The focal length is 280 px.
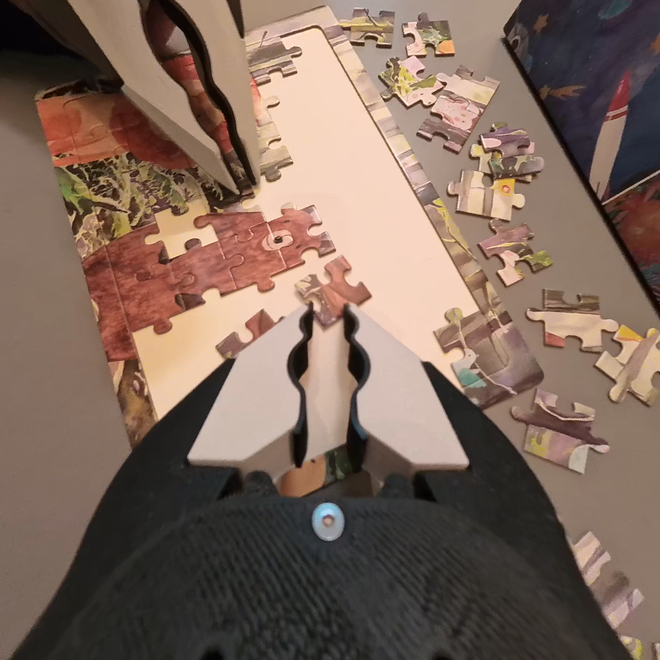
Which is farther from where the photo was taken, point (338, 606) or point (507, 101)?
point (507, 101)

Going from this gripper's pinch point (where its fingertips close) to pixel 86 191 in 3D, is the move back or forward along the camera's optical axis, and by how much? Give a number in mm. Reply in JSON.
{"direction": "forward", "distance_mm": 22}

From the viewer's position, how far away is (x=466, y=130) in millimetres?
187

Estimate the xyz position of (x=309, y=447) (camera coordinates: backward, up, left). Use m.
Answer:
(-0.144, -0.061, 0.011)

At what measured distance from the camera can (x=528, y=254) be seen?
16.8 centimetres

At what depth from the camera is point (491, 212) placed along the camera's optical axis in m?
0.17

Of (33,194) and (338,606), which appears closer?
(338,606)

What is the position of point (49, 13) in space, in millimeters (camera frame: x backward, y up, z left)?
(-109, 125, 111)

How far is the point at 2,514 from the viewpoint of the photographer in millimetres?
136

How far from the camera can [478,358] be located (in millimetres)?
154

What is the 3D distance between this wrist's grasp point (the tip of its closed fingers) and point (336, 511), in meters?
0.11

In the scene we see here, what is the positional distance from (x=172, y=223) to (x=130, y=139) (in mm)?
71

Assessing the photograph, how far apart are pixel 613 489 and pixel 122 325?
27.5 cm

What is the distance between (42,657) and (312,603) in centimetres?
3.8

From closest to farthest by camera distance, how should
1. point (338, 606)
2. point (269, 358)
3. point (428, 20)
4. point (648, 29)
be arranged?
1. point (338, 606)
2. point (269, 358)
3. point (648, 29)
4. point (428, 20)

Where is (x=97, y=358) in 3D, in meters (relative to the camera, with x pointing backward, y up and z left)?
(-0.152, -0.016, 0.128)

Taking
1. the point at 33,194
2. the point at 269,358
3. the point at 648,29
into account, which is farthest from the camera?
the point at 33,194

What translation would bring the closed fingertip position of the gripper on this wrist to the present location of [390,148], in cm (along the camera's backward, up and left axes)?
(-3.1, 10.6, -4.0)

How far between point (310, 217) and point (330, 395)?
109 mm

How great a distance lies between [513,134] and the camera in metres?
0.18

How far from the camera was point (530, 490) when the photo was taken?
0.192 ft

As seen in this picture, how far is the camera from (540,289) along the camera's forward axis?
165mm

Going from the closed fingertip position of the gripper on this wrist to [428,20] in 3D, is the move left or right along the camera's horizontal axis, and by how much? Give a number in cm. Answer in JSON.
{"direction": "right", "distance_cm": 7.4}

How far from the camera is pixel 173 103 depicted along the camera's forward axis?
13.5 cm

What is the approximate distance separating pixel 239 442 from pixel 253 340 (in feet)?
0.30

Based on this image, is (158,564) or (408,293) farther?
(408,293)

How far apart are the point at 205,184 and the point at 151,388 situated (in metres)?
0.13
